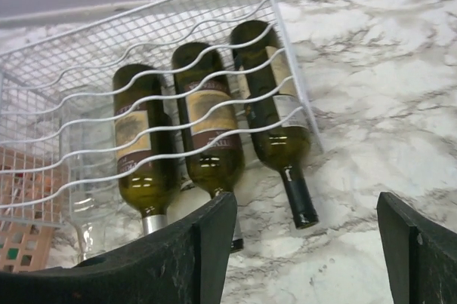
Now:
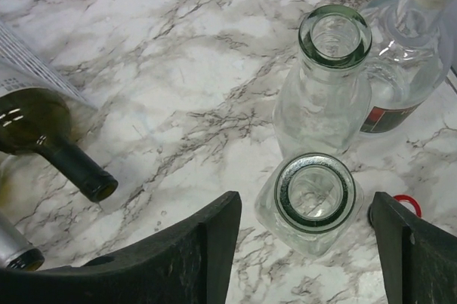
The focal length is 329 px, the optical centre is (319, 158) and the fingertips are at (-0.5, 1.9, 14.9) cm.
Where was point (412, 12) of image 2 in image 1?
out of view
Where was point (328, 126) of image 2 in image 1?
out of view
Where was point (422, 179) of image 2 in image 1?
out of view
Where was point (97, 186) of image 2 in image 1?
[307, 219]
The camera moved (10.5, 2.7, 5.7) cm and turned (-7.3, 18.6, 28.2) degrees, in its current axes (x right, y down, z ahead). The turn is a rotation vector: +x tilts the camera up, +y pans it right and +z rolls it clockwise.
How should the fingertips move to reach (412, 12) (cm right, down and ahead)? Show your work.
In image 1: out of view, so can't triangulate
Depth by eye ≈ 20.7 cm
Right of the camera = (x - centre x) · depth / focal length = (412 - 319) · 20.7 / 329 = 5.9 cm
Down from the camera = (y - centre y) · depth / focal length = (12 - 158) · 20.7 / 329 = -9.2 cm
From the fingertips = (right, down, depth) - fingertips = (5.9, -9.2, 20.7) - (-0.5, 1.9, 14.9) = (6.4, -11.1, 5.8) cm
Between the fingers? no
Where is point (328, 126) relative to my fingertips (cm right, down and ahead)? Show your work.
In image 1: out of view, so can't triangulate
Depth by eye ≈ 17.7 cm
Right of the camera = (x - centre x) · depth / focal length = (328 - 319) · 17.7 / 329 = 0.5 cm
Down from the camera = (y - centre y) · depth / focal length = (126 - 158) · 17.7 / 329 = -1.7 cm
From the fingertips = (right, down, depth) - fingertips = (0.5, -1.7, 17.7) - (-0.5, 1.9, 14.9) = (1.0, -3.6, 2.8) cm
Between the fingers? no
